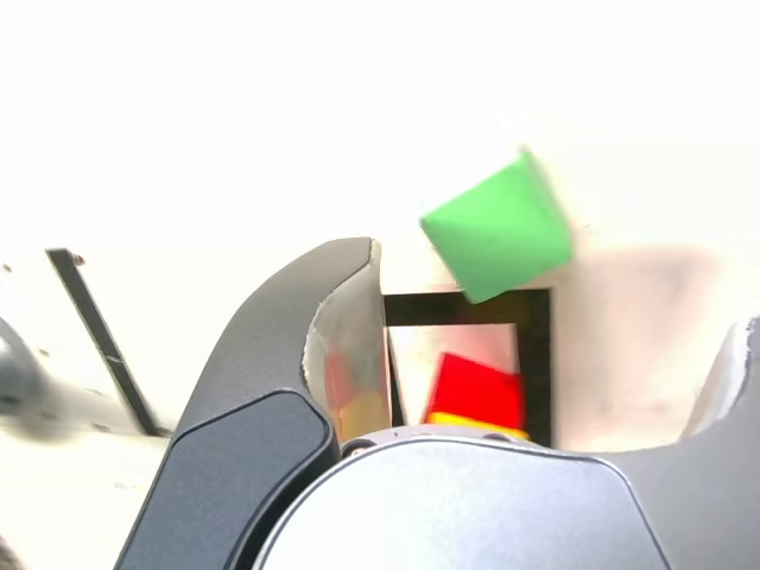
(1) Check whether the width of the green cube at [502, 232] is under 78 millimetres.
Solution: yes
